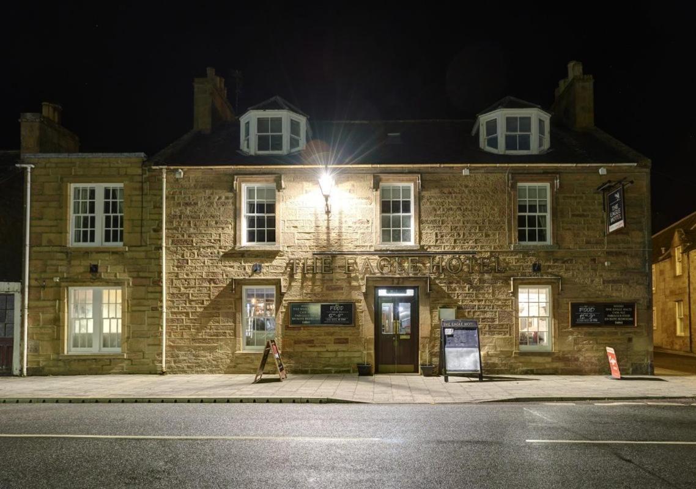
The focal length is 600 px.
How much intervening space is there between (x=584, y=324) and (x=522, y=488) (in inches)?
483

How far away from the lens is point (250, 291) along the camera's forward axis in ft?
59.8

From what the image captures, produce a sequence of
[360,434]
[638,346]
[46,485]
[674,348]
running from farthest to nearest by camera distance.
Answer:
[674,348]
[638,346]
[360,434]
[46,485]

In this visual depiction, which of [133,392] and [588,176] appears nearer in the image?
[133,392]

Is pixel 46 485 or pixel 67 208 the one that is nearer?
pixel 46 485

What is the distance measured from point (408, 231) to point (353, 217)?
1729 mm

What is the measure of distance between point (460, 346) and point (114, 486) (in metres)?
11.4

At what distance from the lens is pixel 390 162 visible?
717 inches

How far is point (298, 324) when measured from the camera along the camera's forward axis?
17812 millimetres

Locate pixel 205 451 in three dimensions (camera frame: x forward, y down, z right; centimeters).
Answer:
(816, 281, -194)

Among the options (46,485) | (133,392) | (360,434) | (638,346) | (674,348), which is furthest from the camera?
(674,348)

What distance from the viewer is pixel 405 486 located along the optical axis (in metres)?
6.59

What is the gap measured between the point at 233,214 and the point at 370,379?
250 inches

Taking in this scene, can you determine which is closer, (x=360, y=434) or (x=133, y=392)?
(x=360, y=434)

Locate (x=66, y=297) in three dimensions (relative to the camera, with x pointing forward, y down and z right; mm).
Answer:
(18109, 1612, -8486)

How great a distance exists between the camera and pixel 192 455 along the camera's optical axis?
792 centimetres

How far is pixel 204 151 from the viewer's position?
1923 cm

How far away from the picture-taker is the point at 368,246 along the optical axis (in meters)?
18.0

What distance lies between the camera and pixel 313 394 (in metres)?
13.7

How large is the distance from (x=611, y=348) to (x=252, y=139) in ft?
41.1

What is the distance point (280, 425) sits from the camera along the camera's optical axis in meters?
10.1

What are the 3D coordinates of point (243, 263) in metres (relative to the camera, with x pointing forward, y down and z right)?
(18.02, 0.56, -3.13)

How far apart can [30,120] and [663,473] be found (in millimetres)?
19090
